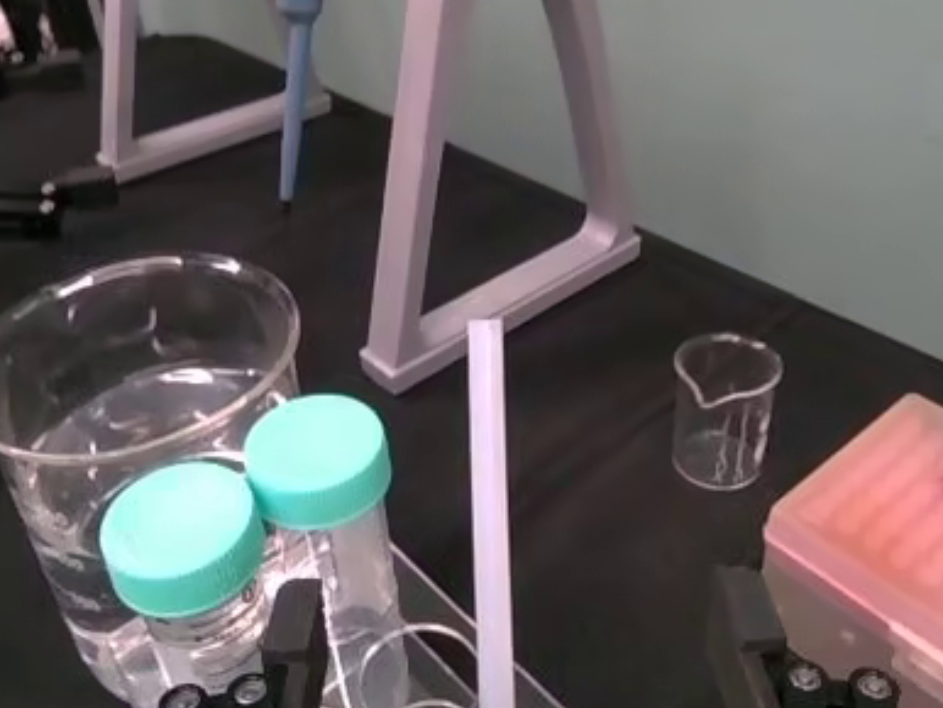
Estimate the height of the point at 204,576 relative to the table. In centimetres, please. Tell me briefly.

Relative to the table, the height of the point at 204,576 is 12.1 cm.

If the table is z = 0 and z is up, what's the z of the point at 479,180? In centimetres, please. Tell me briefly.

Measured up from the table, the point at 479,180 is at 0.0 cm.

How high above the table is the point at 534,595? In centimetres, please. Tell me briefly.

Relative to the table, the height of the point at 534,595 is 0.0 cm.

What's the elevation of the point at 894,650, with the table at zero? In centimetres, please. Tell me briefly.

The point at 894,650 is 3.9 cm above the table.

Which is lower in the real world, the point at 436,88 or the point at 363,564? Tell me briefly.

Of the point at 436,88 and the point at 363,564, the point at 363,564 is lower.

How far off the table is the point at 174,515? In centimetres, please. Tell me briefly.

Relative to the table, the height of the point at 174,515 is 12.5 cm.

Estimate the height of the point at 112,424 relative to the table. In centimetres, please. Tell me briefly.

The point at 112,424 is 7.9 cm above the table.

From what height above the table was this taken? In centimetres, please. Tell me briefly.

The camera is 28.3 cm above the table.

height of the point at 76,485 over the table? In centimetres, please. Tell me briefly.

The point at 76,485 is 11.1 cm above the table.

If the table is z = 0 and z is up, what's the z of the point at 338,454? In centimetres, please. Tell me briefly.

Measured up from the table, the point at 338,454 is at 12.4 cm.

